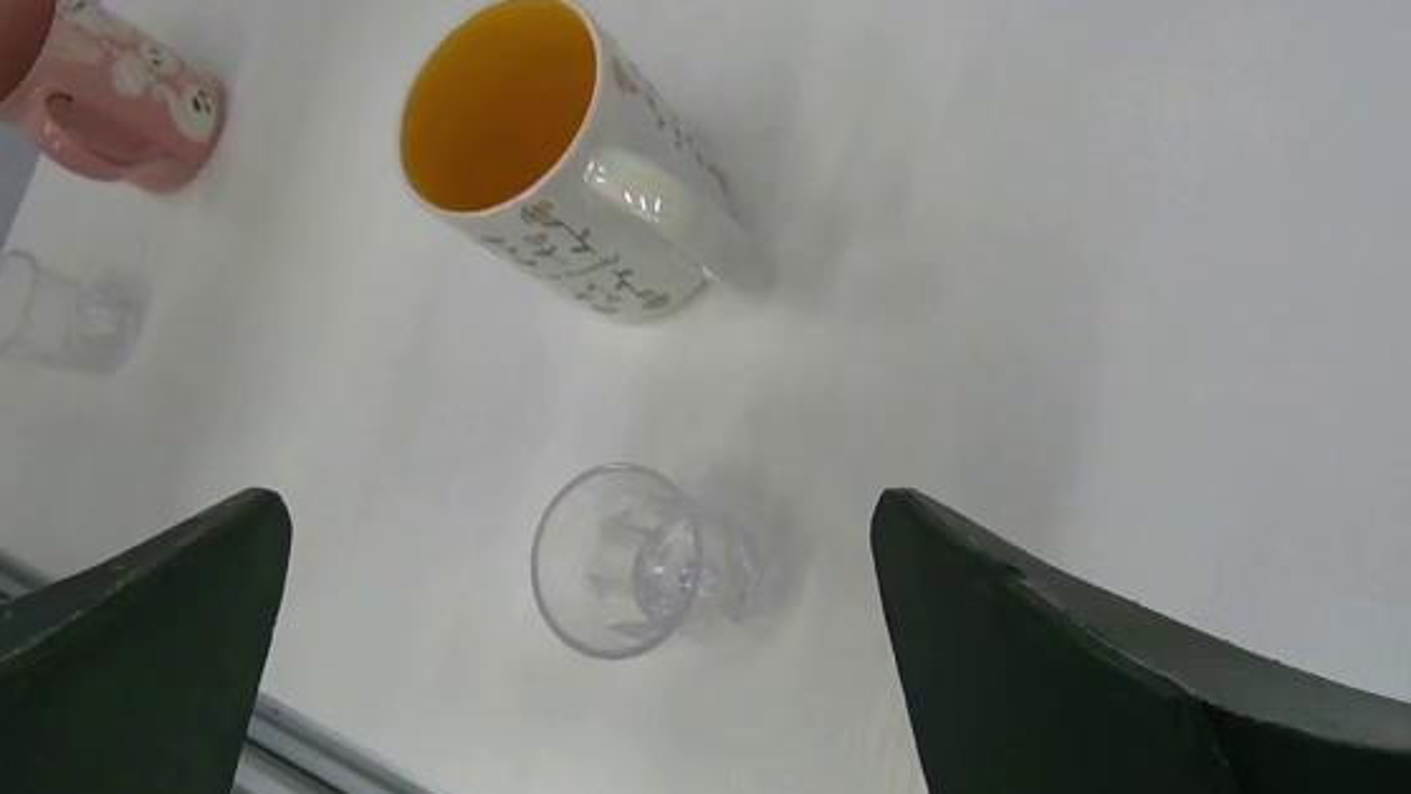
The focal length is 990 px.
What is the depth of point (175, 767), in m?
0.11
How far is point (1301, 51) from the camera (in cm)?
32.7
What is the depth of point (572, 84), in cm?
38.6
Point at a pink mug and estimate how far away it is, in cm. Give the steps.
Pixel: (54, 67)
Edges: (50, 154), (131, 26)
Size in pixels = √((131 - 50)² + (154 - 26)²) = 151 px
Real size ≈ 8.7 cm
Depth = focal length × real size / size in pixels = 990 × 8.7 / 151 = 57.0 cm
